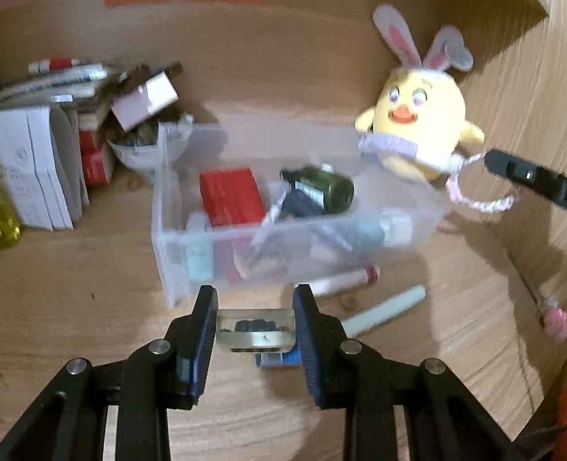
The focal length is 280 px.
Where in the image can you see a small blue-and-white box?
(277, 358)

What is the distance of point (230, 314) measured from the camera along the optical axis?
12.0cm

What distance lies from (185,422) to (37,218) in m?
0.244

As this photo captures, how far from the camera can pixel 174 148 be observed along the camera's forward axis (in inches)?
10.68

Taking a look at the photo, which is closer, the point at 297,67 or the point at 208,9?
the point at 208,9

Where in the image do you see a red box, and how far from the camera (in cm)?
[232,196], 27.2 cm

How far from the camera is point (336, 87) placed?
405mm

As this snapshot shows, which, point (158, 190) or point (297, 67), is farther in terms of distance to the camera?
point (297, 67)

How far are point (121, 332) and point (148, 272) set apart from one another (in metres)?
0.060

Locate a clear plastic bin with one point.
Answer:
(183, 247)

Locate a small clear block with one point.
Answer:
(256, 330)

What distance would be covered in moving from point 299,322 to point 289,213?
174mm

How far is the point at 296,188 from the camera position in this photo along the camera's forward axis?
28.0 centimetres

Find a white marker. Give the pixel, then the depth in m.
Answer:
(348, 281), 0.237 m

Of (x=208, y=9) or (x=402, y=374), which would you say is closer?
(x=402, y=374)

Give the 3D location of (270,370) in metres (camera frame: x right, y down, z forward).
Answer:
(-0.007, 0.098, 0.181)

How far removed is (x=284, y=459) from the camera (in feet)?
0.443

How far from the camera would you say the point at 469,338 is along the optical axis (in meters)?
0.221

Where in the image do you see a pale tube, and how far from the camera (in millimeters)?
[386, 309], 220 millimeters

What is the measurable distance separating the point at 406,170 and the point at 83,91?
333mm

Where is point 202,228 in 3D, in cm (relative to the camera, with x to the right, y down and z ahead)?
(-7.1, -0.2, 24.4)

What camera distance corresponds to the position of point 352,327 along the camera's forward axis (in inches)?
8.01

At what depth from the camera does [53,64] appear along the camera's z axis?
8.48 inches
